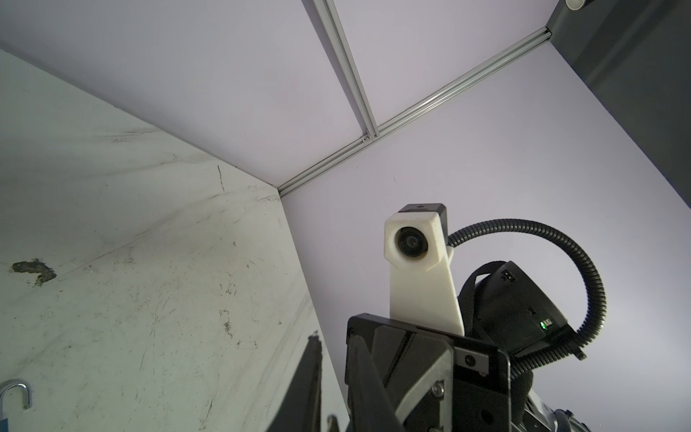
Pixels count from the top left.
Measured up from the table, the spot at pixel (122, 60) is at 6.7 cm.
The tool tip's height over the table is 30.8 cm.
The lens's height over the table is 35.1 cm.
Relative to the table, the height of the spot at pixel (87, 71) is 1.8 cm.
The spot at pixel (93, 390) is 0.0 cm above the table.
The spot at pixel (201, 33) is 18.7 cm above the table.
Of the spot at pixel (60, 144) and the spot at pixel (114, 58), the spot at pixel (114, 58) is higher.
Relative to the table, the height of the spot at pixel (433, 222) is 36.6 cm.
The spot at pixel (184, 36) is 16.5 cm above the table.
